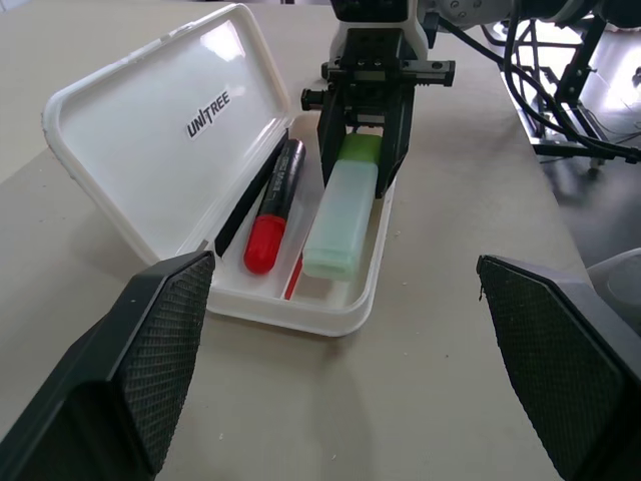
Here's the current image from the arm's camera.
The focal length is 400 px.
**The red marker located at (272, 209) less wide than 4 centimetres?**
Yep.

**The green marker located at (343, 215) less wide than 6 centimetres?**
Yep.

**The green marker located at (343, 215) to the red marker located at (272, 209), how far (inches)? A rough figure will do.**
Straight line: 2 inches.

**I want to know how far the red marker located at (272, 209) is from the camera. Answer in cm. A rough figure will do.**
About 23 centimetres from the camera.

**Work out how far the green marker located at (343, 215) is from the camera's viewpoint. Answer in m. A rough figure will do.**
Close to 0.20 metres.

